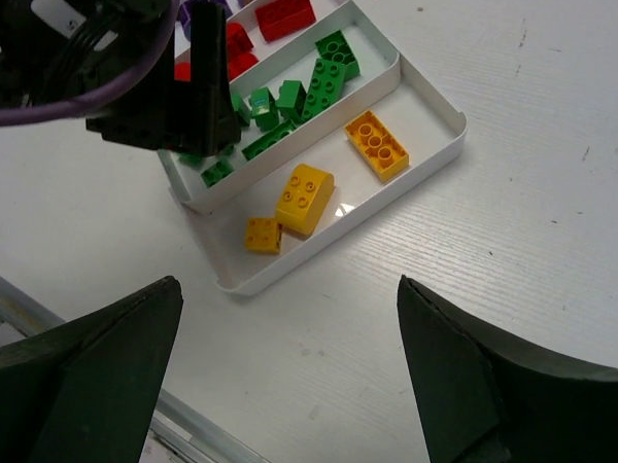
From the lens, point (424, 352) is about 11.6 centimetres away.
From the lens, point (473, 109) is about 39.5 centimetres away.
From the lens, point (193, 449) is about 38.0 centimetres away.
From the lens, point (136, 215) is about 46.8 centimetres away.
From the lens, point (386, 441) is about 33.5 centimetres away.
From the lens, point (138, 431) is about 11.0 centimetres away.
